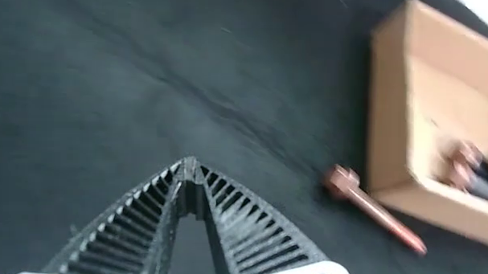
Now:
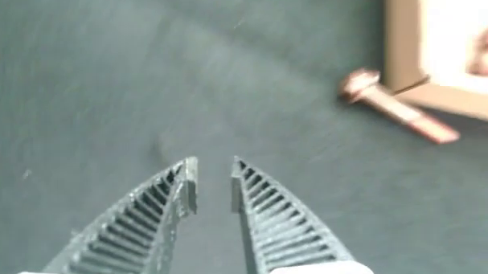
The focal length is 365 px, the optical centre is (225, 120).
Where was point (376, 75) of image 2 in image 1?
[354, 175]
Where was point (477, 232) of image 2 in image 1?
out of view
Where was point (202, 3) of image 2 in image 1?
[197, 79]
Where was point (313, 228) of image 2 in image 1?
on the gripper
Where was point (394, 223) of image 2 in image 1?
out of view
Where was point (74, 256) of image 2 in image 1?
on the gripper
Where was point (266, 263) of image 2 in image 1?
on the gripper
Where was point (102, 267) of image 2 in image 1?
on the gripper
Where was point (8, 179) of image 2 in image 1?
out of view
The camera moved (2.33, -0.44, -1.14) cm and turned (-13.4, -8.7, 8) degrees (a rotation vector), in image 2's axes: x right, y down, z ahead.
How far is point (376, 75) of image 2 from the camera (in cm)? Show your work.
In image 1: (354, 175)
Lens distortion: small
With the camera's turn undone = (354, 175) rotated by (13.4, 8.7, -8) degrees = (421, 66)
Parallax in x = 421 - 376 = 45 px
Pixels from centre = 421 - 225 = 196 px
Depth = (focal length × move right - pixels from centre × move ahead) / parallax = (365 × 2.33 - 196 × (-1.14)) / 45 = (850.45 - (-223.44)) / 45 = 1073.89 / 45 = 23.9 cm
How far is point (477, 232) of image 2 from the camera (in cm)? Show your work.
In image 1: out of view, so can't triangulate
Depth ≈ 22.5 cm
